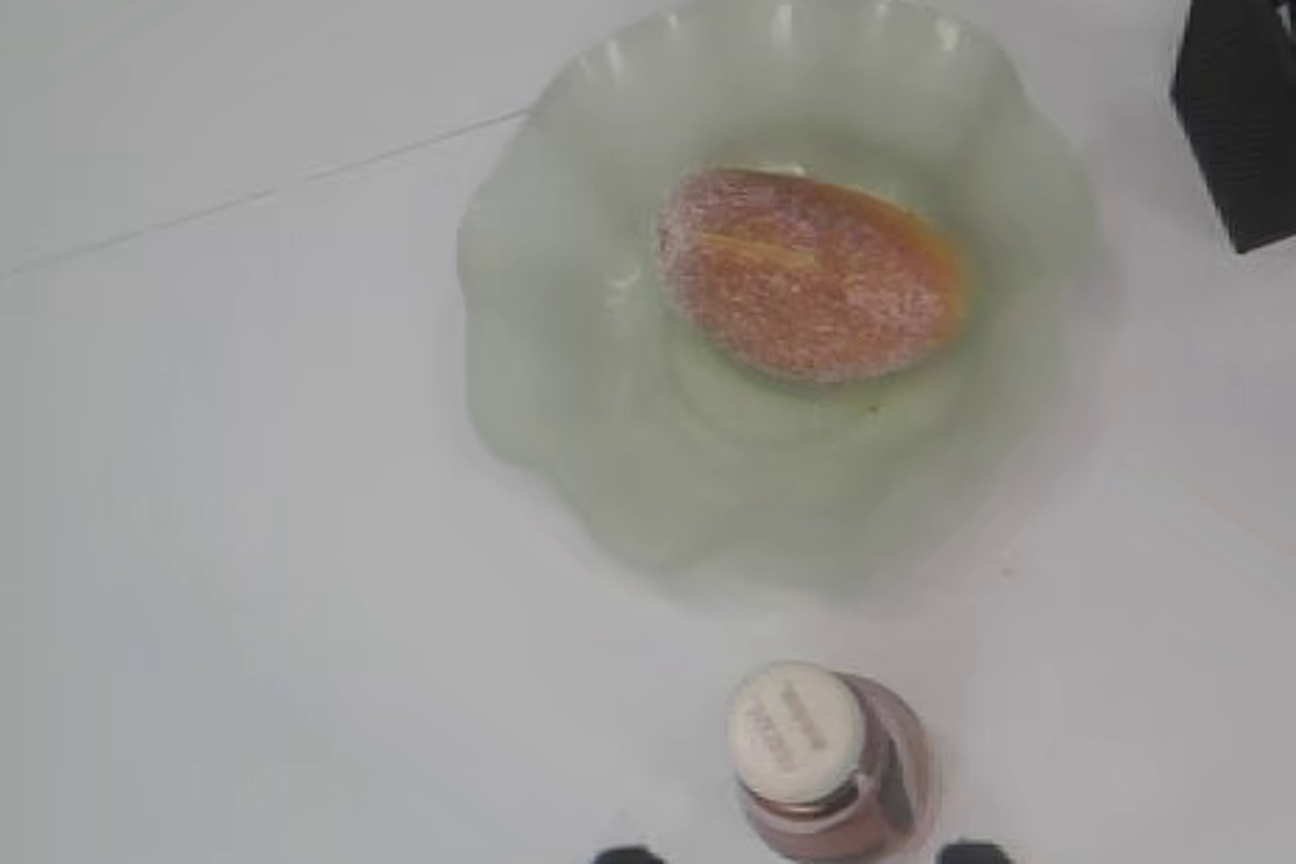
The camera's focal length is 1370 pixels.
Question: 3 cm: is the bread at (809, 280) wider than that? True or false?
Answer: True.

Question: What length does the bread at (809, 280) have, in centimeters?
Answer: 11 cm.

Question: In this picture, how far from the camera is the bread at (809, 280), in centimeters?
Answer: 45 cm.

